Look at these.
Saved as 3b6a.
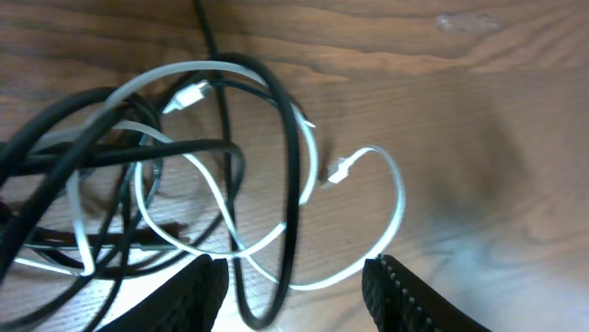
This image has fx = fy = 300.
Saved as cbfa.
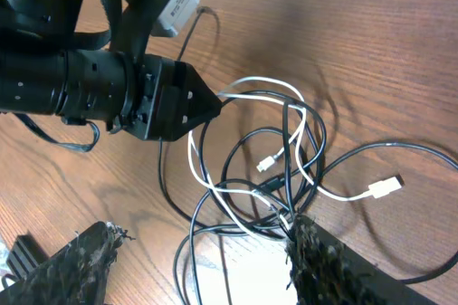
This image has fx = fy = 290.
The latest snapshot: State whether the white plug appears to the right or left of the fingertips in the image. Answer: right
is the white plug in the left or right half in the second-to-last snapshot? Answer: left
